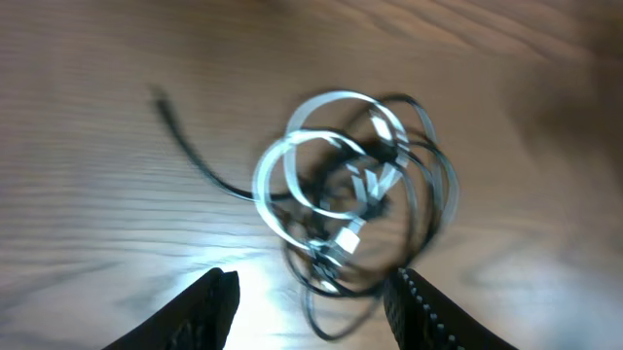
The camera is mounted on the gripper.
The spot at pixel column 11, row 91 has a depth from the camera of 18.7 cm.
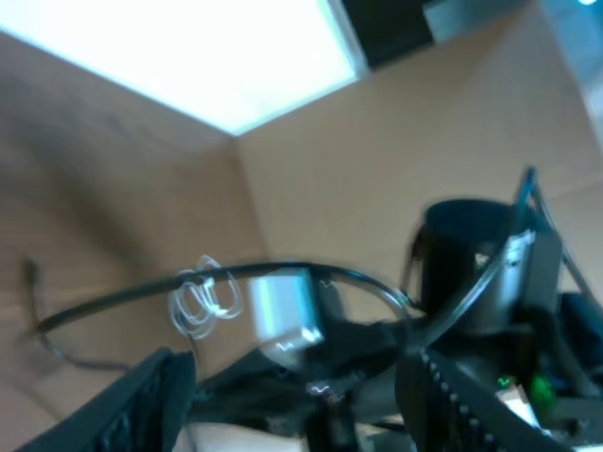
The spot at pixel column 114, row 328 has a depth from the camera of 51.4 cm.
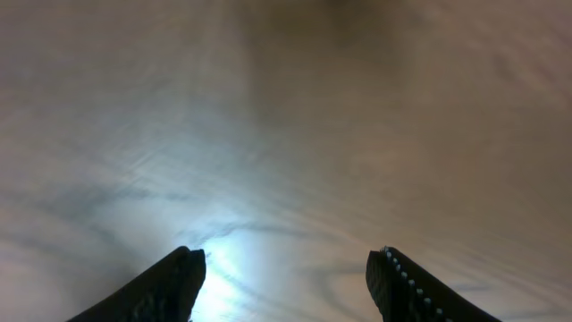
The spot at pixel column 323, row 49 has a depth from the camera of 20.9 cm.
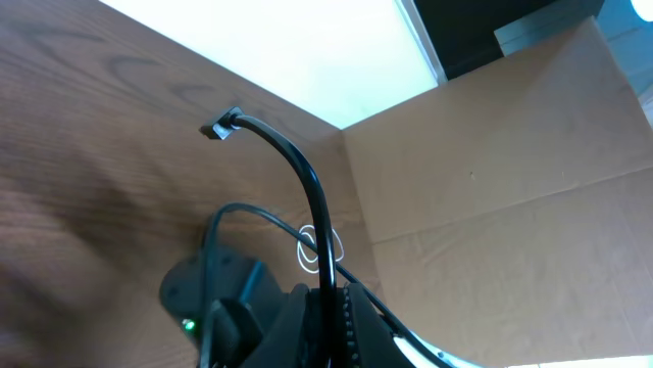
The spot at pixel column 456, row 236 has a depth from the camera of 96.8 cm.
